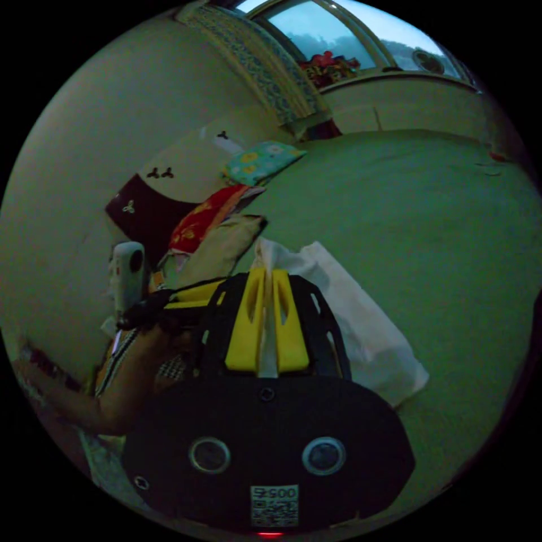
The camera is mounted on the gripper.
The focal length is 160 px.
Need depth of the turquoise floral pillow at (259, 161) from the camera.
~1272 mm
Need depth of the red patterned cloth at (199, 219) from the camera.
~1096 mm
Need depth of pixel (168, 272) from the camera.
~1185 mm
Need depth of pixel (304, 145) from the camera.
~1610 mm
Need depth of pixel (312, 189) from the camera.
~713 mm
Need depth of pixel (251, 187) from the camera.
~1173 mm
